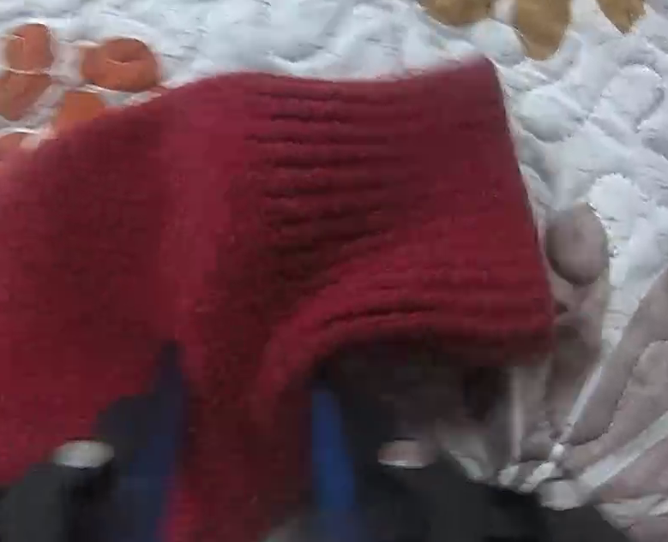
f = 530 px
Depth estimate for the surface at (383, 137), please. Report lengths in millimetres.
About 103 mm

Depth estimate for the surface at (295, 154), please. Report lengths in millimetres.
About 98 mm

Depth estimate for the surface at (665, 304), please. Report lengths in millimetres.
About 107 mm

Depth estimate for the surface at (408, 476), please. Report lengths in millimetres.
About 73 mm

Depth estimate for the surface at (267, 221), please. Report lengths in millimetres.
About 96 mm

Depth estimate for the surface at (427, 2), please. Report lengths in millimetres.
About 131 mm

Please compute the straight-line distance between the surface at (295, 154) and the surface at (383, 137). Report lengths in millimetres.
About 19 mm

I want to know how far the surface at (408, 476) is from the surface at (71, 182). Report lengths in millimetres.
About 88 mm

